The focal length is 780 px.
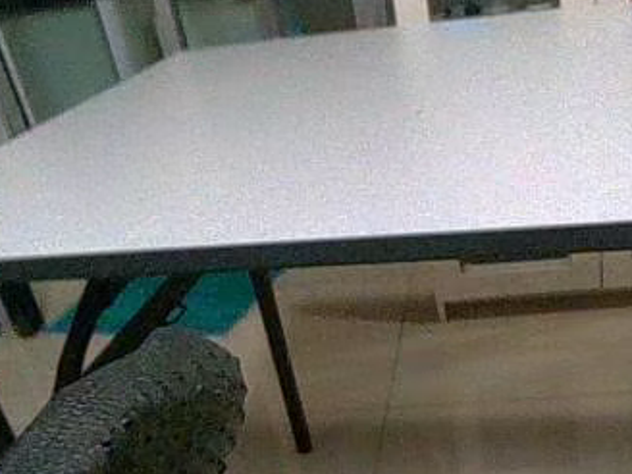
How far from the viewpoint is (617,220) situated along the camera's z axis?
1.330ft

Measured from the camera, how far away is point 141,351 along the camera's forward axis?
94mm

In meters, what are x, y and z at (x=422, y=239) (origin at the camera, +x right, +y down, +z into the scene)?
(0.062, 0.002, 0.446)

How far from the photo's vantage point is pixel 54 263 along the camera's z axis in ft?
1.798

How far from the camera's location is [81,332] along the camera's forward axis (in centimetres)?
68.7

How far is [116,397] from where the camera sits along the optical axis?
0.264 ft

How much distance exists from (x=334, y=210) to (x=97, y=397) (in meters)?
0.418

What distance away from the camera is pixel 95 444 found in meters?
0.072

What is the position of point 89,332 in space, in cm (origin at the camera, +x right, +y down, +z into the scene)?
(-18.8, 8.2, 69.0)

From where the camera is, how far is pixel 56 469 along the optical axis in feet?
0.228

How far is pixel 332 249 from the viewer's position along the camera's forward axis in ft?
1.549

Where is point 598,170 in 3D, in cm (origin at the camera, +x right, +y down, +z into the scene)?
(17.5, -4.2, 46.9)

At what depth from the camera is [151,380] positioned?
0.086 meters
